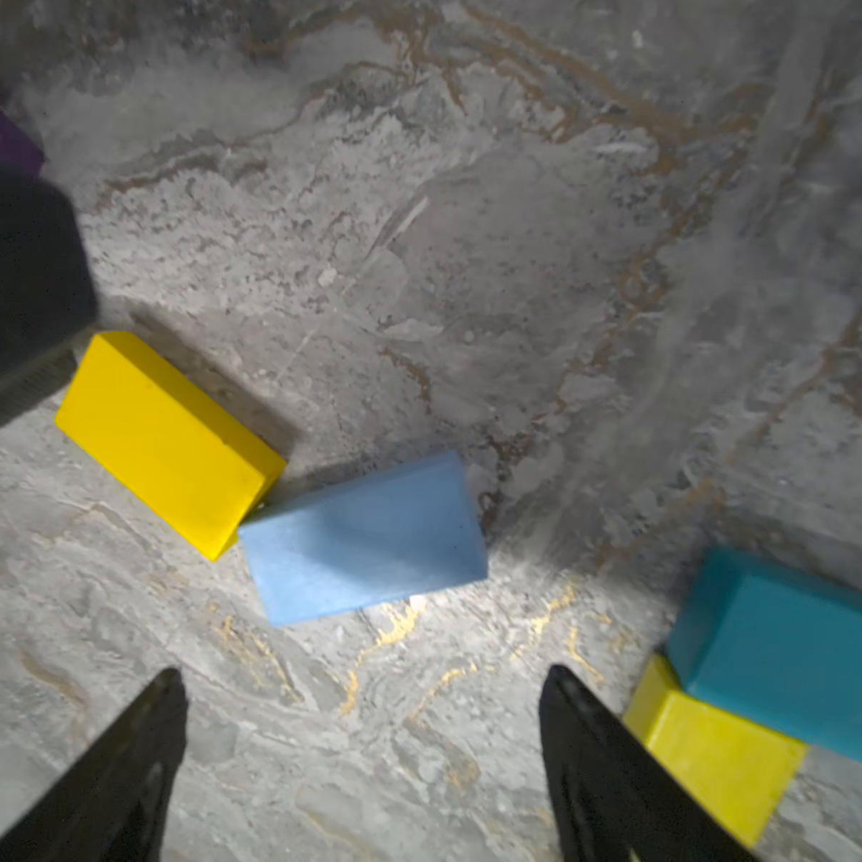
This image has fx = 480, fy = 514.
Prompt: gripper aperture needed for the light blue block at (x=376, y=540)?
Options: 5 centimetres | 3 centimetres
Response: 3 centimetres

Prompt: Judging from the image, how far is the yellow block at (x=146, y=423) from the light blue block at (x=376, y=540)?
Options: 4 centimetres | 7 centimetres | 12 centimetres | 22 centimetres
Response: 7 centimetres

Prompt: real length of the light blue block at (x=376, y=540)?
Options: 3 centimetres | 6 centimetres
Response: 6 centimetres

